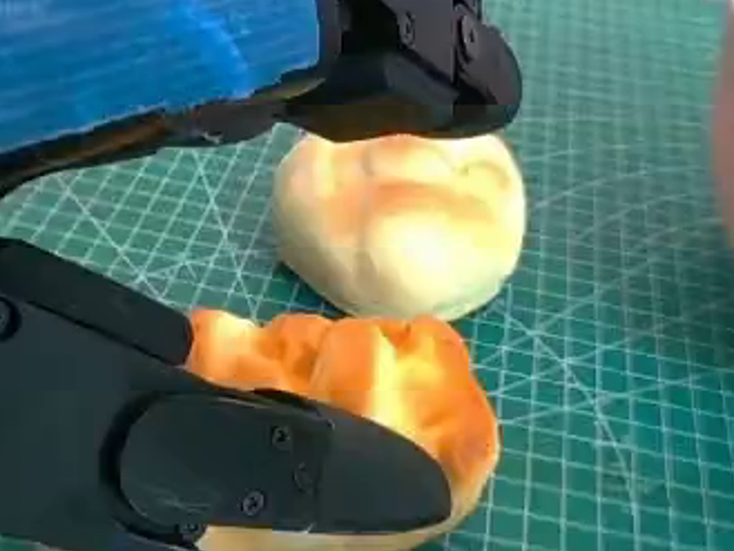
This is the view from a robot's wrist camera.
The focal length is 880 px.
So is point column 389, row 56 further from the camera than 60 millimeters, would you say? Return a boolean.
True
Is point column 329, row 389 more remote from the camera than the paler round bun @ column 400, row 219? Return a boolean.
False
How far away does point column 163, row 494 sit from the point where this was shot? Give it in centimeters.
9.3 centimeters.
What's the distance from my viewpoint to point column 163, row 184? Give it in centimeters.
30.9 centimeters.
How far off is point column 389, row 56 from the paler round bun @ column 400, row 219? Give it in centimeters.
14.1 centimeters.
